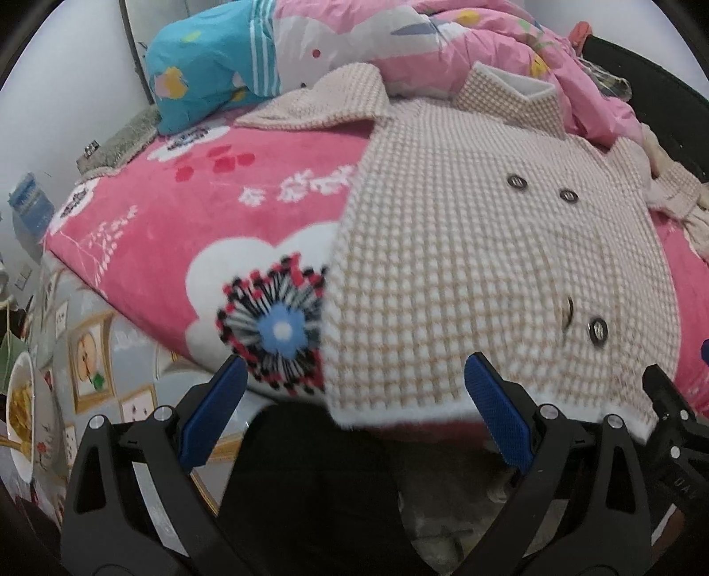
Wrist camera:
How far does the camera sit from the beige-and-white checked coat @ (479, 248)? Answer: ~21.0 centimeters.
